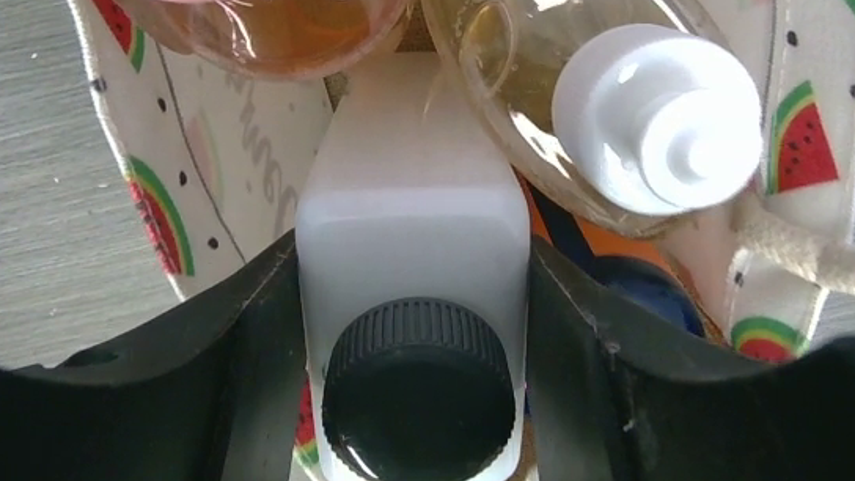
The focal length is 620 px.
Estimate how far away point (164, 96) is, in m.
0.15
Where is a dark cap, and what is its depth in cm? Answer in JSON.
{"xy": [418, 398], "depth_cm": 10.8}
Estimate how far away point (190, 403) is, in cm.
7.4
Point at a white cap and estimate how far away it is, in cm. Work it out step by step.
Location: (590, 85)
Endpoints: (552, 121), (759, 121)
Apparent span = 759 - 552 = 207 px
Physical span ≈ 3.3 cm
Distance from the camera = focal length · physical span / apparent span = 620 · 3.3 / 207 = 9.9 cm
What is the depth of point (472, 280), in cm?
12.0
